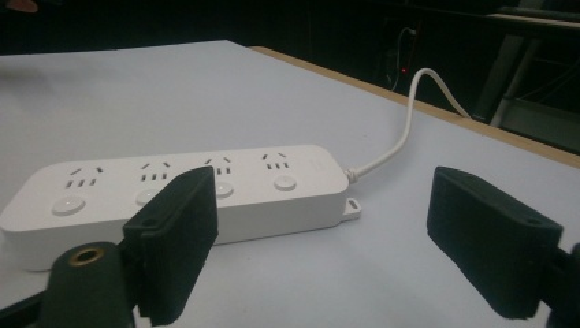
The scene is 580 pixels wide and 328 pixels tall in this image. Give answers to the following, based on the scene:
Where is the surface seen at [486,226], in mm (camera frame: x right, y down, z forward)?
(49, 16, 74)

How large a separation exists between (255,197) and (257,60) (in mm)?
475

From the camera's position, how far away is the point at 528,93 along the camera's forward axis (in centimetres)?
157.8

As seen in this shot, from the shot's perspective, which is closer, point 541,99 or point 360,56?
point 541,99

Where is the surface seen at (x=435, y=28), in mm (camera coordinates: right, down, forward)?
(939, -874, 1899)

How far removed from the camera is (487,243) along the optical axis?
7.4 cm

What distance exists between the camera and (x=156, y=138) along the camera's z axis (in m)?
0.301

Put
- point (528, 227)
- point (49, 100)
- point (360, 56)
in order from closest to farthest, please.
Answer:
point (528, 227)
point (49, 100)
point (360, 56)

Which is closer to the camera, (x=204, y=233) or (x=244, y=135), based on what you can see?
(x=204, y=233)

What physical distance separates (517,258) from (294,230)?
0.483ft

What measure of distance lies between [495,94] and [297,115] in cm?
169.9

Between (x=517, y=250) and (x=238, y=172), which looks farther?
(x=238, y=172)

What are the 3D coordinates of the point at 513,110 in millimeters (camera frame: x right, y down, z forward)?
(1165, -280, 1533)

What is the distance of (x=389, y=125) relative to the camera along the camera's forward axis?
375mm

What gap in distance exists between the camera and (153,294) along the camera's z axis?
63 mm

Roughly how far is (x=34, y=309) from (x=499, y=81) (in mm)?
1985

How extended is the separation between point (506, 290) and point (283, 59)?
0.671 meters

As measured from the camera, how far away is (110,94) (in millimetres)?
387

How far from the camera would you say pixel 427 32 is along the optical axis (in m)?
1.956

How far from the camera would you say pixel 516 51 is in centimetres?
149.0

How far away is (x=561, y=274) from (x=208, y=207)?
0.281ft

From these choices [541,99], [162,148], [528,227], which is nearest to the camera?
[528,227]

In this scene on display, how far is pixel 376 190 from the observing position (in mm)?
256
